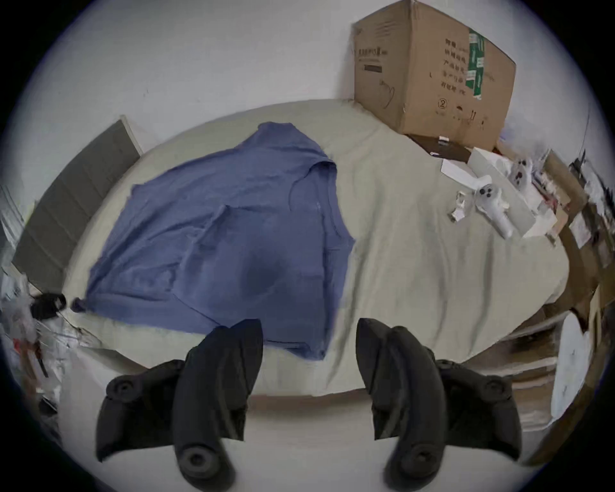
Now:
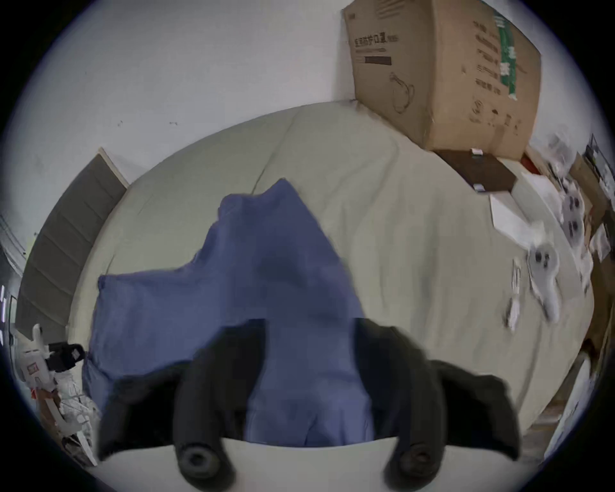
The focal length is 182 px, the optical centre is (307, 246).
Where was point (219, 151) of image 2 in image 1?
[240, 124]
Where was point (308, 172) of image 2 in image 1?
[311, 136]
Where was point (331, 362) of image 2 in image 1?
[319, 215]
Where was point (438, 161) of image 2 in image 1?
[406, 138]
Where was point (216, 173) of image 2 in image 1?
[239, 136]
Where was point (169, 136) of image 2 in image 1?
[190, 112]
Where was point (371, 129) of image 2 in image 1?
[360, 118]
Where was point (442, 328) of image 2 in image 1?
[394, 206]
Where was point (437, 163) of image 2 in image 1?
[404, 139]
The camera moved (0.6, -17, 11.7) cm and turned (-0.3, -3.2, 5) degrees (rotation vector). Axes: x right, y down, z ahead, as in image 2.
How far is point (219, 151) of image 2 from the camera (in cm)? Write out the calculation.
Same point in image 1: (240, 124)
Lens distortion: too large to triangulate
Estimated depth ≈ 52.7 cm
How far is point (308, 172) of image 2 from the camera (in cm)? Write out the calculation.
Same point in image 1: (311, 136)
Lens distortion: too large to triangulate
Estimated depth ≈ 33.5 cm
